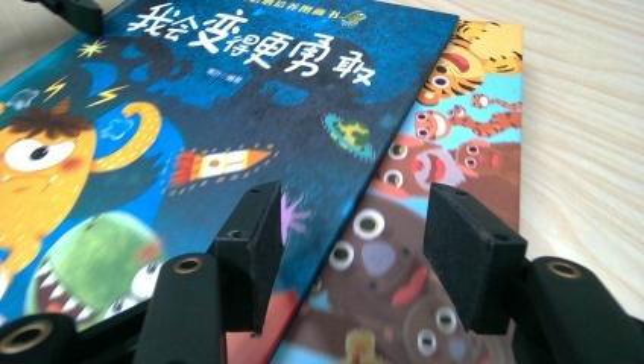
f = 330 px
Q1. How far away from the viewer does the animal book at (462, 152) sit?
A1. 13.7 cm

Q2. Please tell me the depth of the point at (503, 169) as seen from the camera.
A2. 13.1 cm

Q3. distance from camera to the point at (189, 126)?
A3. 15.2 cm

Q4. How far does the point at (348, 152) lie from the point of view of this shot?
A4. 13.4 cm

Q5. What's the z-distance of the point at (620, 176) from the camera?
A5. 15.4 cm

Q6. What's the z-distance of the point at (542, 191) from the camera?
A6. 15.5 cm

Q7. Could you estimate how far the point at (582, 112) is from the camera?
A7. 17.5 cm

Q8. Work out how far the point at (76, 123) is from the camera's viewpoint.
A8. 16.3 cm

